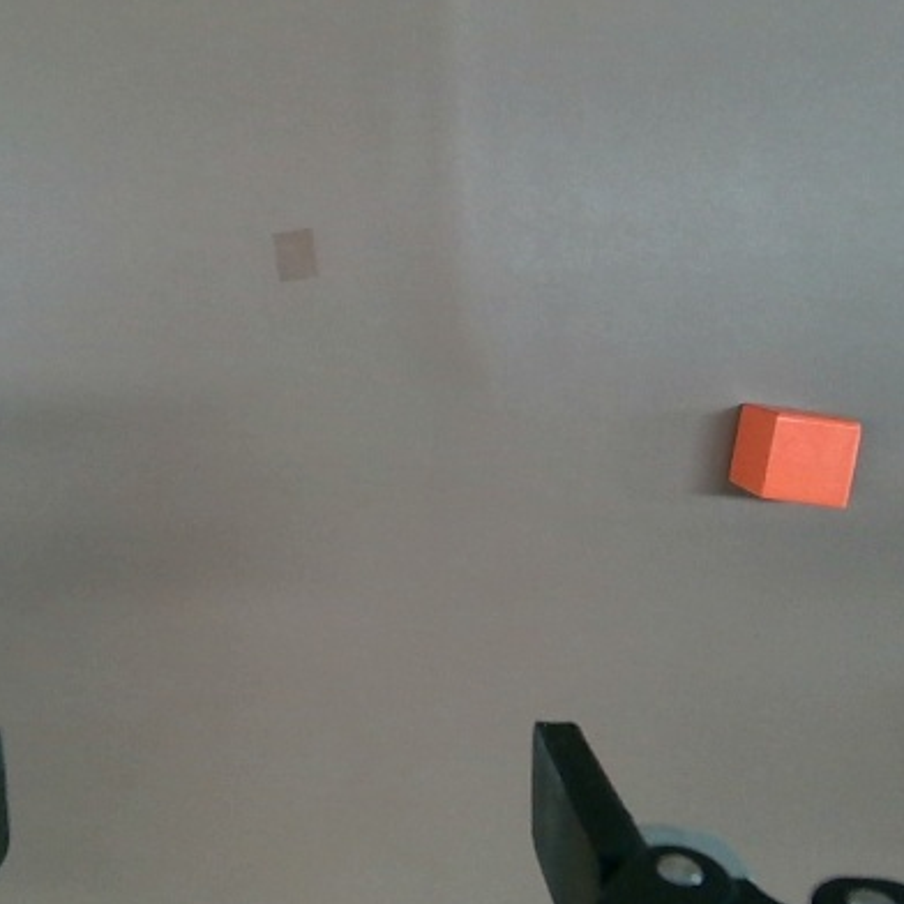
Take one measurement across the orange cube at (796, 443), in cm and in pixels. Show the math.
Physical span ≈ 5.2 cm
Edge pixels: (787, 502), (802, 411)
Apparent span = sqrt((802 - 787)^2 + (502 - 411)^2) = 92 px
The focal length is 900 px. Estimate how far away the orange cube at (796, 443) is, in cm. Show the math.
Distance = focal length * physical span / apparent span = 900 * 5.2 / 92 = 50.9 cm
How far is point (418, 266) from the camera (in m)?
0.530
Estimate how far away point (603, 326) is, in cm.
53.2
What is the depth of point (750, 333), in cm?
53.0
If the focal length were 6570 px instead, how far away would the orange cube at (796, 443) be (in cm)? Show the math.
Distance = focal length * physical span / apparent span = 6570 * 5.2 / 92 = 371.3 cm
